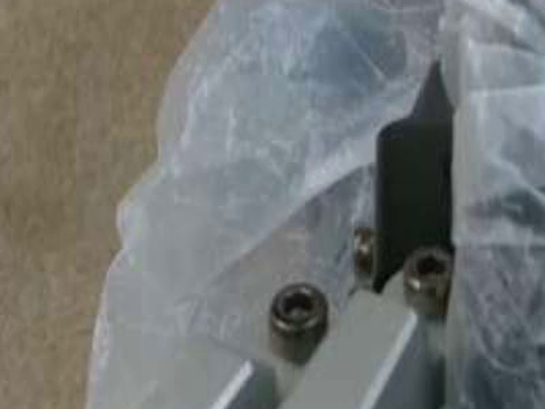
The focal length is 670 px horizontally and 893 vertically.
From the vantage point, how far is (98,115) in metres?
0.438

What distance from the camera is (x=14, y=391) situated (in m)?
0.420

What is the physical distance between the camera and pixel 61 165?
0.436 m

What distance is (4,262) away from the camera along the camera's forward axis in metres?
0.430

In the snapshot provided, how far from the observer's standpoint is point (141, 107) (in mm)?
439

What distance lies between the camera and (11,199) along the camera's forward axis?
0.434 meters

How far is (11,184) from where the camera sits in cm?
43.5

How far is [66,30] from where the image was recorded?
0.446m
